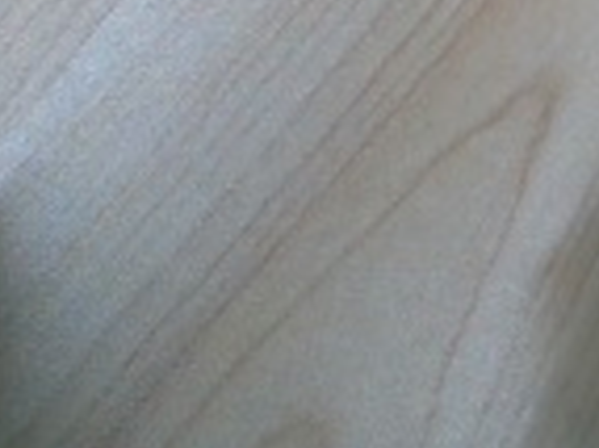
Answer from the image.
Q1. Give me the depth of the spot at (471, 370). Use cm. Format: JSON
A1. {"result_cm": 9.9}

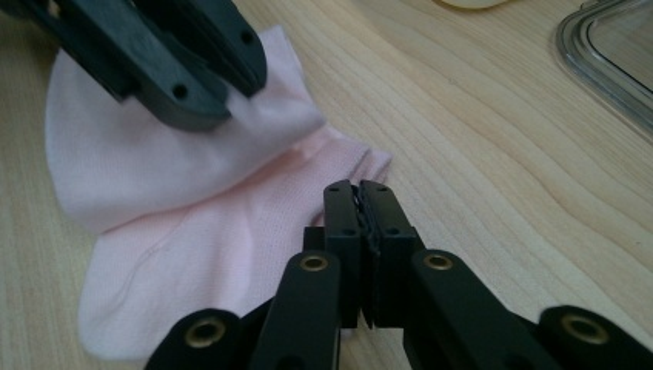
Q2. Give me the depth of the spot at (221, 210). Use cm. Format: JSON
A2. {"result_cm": 10.4}

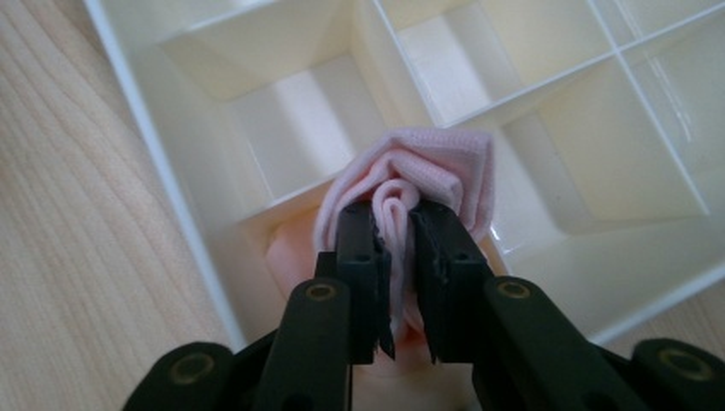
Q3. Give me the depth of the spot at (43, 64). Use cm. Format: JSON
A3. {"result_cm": 15.5}

